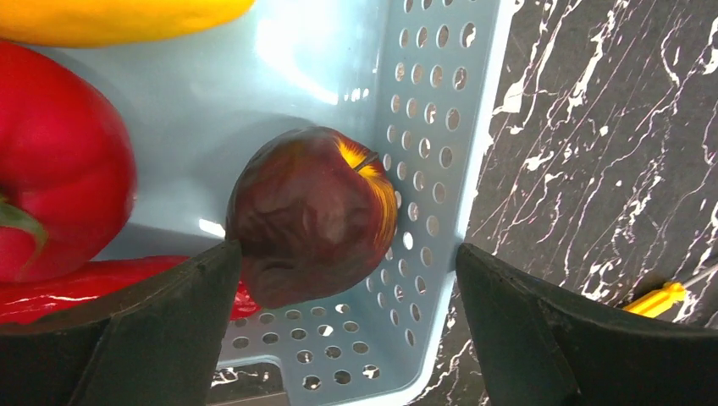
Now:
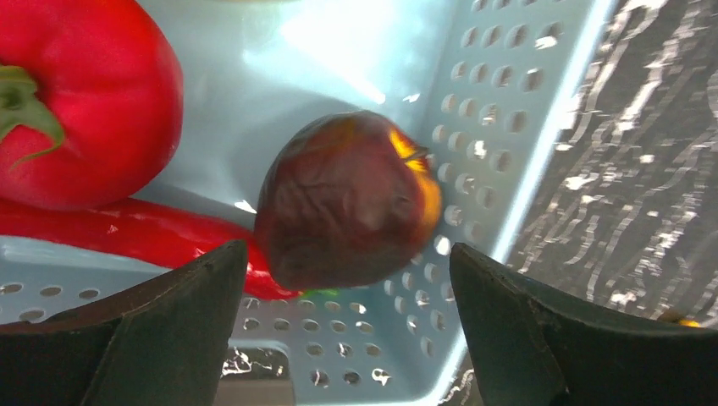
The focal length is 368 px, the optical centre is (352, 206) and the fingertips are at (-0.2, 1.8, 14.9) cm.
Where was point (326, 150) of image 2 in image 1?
[278, 176]
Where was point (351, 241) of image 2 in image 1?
[318, 257]
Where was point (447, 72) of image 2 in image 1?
[390, 73]
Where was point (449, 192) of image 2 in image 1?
[406, 190]
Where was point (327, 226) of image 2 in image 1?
[292, 246]
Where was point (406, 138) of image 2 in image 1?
[357, 145]
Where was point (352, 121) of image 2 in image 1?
[299, 143]
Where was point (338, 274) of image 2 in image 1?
[312, 288]
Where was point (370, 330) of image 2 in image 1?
[356, 328]
